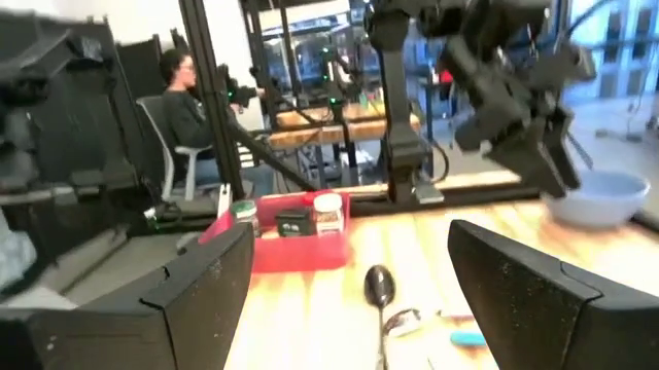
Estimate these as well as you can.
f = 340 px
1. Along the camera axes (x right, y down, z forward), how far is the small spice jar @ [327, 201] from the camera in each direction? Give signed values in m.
(0.001, 0.031, 0.557)
